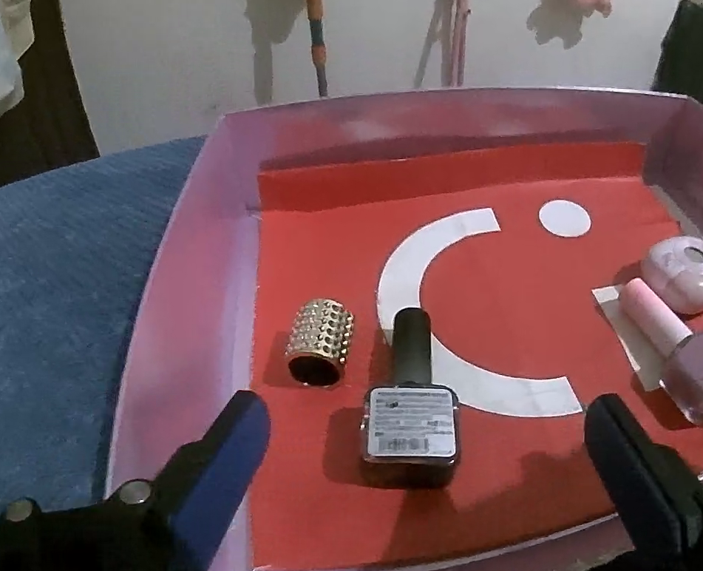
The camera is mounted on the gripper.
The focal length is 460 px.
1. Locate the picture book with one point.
I can't tell, because I don't see any picture book.
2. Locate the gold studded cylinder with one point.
(321, 347)
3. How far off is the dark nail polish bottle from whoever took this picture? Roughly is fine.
Depth: 15cm.
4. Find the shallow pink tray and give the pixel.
(168, 285)
